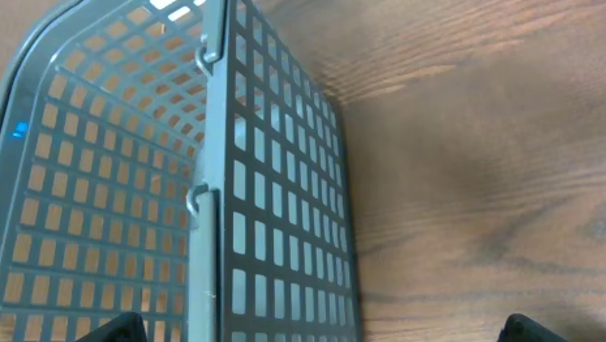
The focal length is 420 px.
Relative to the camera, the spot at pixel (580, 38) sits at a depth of 419 millimetres.
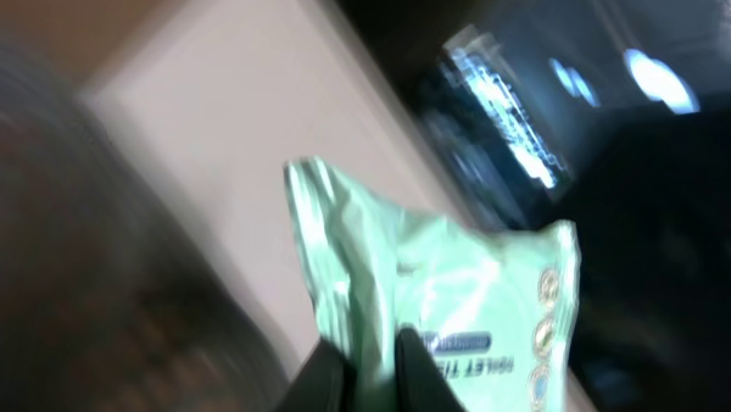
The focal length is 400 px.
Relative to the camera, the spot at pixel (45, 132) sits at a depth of 511 millimetres.
